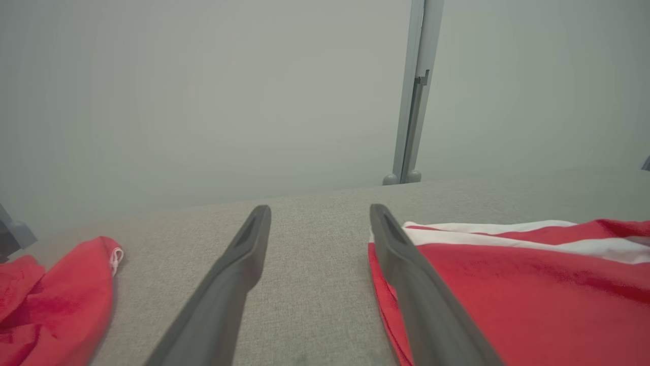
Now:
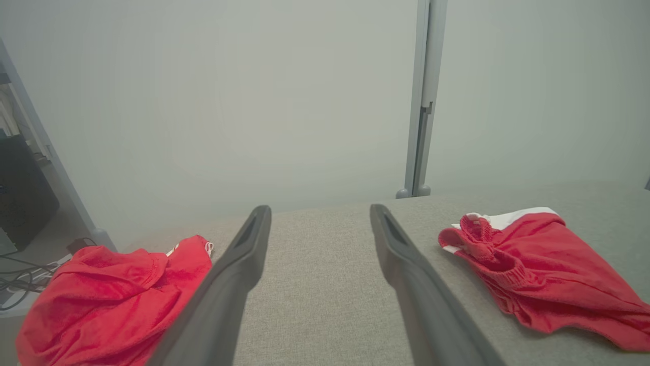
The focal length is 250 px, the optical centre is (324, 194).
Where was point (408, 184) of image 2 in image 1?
[396, 169]
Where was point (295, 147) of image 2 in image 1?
[262, 121]
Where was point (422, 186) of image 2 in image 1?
[412, 171]
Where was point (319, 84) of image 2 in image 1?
[292, 39]
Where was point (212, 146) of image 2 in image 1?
[154, 116]
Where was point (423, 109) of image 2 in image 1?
[418, 79]
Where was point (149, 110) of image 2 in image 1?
[67, 66]
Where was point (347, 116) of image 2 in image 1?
[327, 84]
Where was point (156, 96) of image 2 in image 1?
[74, 48]
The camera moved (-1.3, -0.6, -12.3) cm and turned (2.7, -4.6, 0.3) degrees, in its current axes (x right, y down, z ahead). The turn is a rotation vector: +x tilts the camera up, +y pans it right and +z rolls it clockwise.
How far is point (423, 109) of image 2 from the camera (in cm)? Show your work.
Same point in image 1: (418, 79)
Lens distortion: small
With the camera's turn undone = (418, 79) rotated by (-2.7, 4.6, -0.3) degrees = (439, 89)
Parallax in y = 89 − 109 = -20 px
Pixels from centre = 89 − 194 = -105 px
Depth = (focal length × move down − pixels from centre × move ahead) ÷ parallax = (250 × (-0.6) − (-105) × (-12.3)) ÷ (-20) = (-150 − 1291.5) ÷ (-20) = -1441.5 ÷ (-20) = 72.1 cm
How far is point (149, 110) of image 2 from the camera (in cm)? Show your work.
Same point in image 1: (67, 66)
Lens distortion: too large to triangulate
Depth by eye ≈ 62.3 cm
